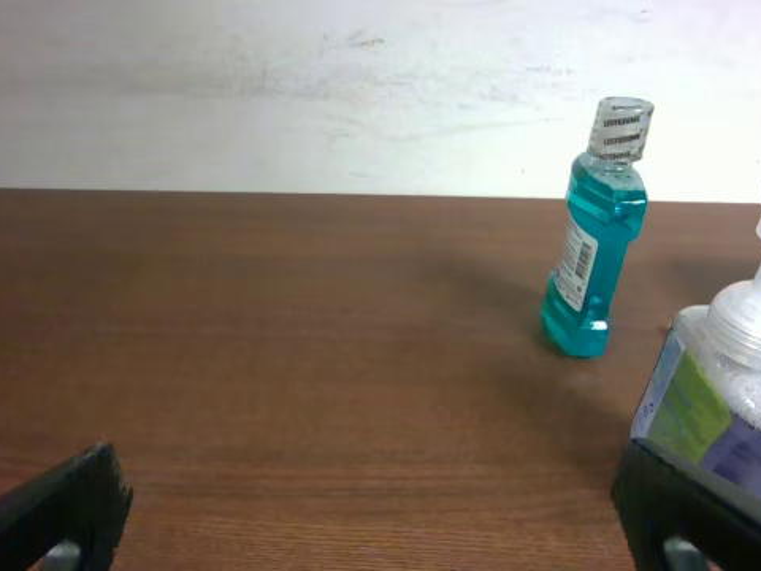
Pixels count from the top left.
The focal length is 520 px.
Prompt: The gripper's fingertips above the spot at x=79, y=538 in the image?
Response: Yes.

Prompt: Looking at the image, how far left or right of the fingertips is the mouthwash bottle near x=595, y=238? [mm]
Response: To line the gripper up with the mouthwash bottle near x=595, y=238, it needs to move 140 mm right.

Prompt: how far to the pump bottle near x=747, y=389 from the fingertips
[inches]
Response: Straight-line range from the fingertips to the pump bottle near x=747, y=389: 7.8 in.

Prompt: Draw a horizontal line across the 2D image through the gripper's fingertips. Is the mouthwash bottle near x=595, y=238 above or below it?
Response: The mouthwash bottle near x=595, y=238 appears above the gripper's fingertips in the 2D image.

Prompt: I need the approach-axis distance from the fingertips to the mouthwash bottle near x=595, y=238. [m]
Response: The mouthwash bottle near x=595, y=238 lies ahead of the gripper tips, along the gripper axis, by 0.238 m.

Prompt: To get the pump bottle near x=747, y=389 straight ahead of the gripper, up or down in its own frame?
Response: In the tool frame, the vertical direction toward the pump bottle near x=747, y=389 is down.

